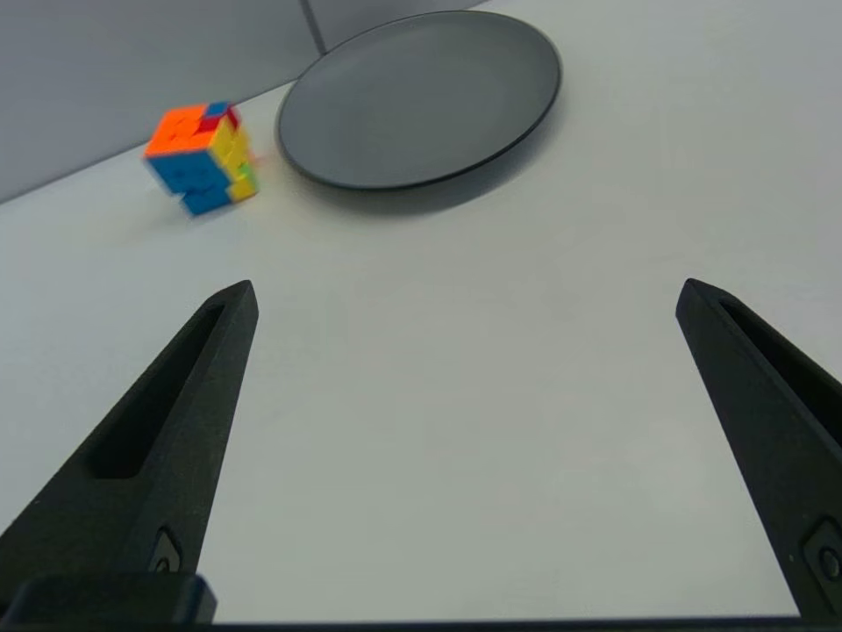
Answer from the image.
estimated width of the cube at pixel (x=202, y=155) (m)	0.07
the plate at pixel (x=419, y=97) camera range (m)	0.46
